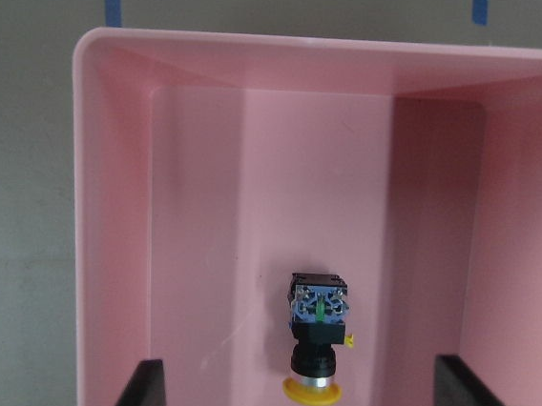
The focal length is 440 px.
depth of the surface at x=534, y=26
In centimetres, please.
The depth is 28.8 cm.
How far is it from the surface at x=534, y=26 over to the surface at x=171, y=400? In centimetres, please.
The distance is about 34.8 cm.
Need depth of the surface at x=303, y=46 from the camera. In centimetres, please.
Estimated at 19.1 cm.
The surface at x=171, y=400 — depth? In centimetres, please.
I'd estimate 30.5 cm.
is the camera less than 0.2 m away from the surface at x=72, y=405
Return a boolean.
false
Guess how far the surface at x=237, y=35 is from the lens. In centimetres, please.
Somewhere near 18.8 cm.
